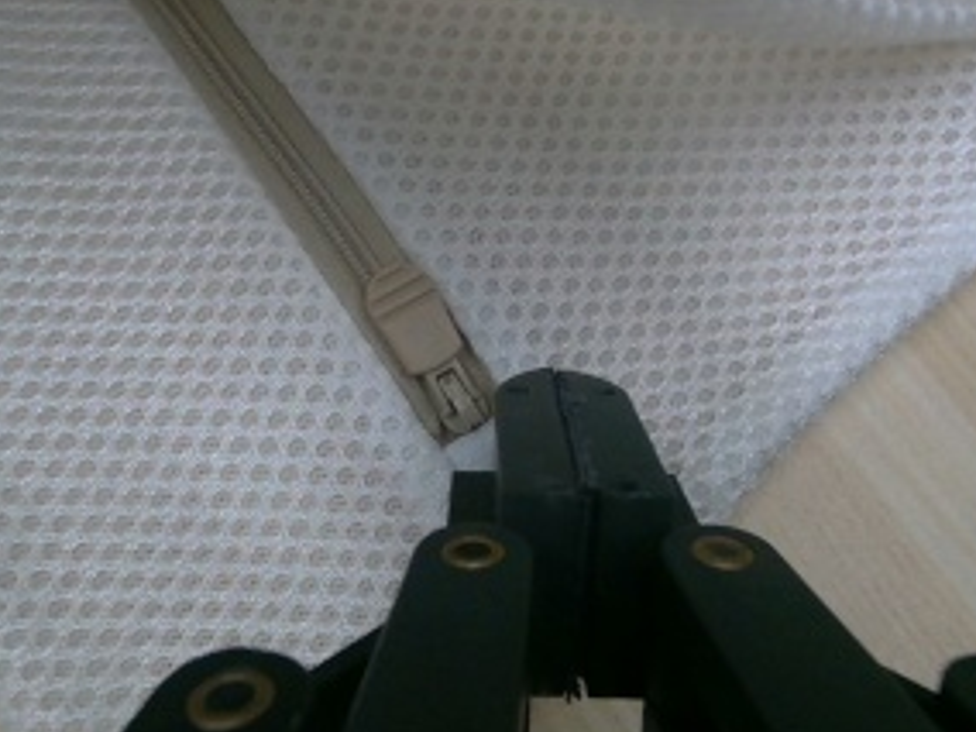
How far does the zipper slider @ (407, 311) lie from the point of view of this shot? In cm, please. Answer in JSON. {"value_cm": 10.2}
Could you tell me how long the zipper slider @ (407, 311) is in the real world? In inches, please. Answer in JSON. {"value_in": 1.0}
